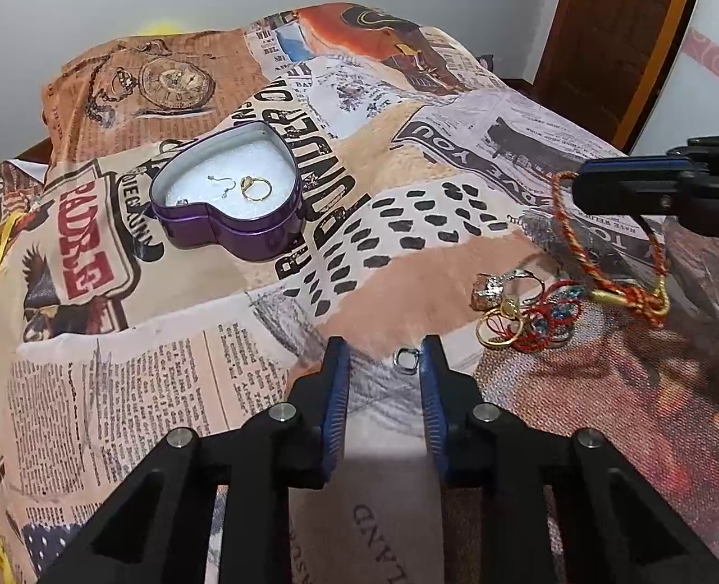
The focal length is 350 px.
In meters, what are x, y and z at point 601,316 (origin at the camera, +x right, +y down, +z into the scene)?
(0.104, 0.013, 0.123)

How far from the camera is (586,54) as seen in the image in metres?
1.243

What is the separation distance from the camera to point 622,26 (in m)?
0.939

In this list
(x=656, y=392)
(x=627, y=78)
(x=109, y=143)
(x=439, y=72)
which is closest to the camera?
(x=656, y=392)

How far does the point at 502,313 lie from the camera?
0.132 m

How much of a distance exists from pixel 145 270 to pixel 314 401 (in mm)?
175

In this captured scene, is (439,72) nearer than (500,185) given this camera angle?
No

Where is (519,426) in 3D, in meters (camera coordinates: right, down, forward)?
(0.037, 0.033, 0.071)

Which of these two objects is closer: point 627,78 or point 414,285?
point 414,285

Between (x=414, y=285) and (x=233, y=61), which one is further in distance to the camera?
(x=233, y=61)

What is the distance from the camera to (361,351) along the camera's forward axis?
0.125m

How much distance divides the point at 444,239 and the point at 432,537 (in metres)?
0.126

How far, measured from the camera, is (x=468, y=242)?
0.159 metres

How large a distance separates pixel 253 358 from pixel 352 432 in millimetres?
76

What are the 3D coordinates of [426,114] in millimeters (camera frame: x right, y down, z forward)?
(49, -135, 233)

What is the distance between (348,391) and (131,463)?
0.368 feet

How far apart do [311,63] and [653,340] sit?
0.445 metres

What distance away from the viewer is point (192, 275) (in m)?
0.195

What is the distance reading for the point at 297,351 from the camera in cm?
16.0

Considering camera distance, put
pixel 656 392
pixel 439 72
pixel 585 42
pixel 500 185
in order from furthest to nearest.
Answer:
pixel 585 42 > pixel 439 72 > pixel 500 185 > pixel 656 392

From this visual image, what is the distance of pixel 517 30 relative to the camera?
55.79 inches

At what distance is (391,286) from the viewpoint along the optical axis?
0.142 metres

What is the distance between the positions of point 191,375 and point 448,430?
0.128m
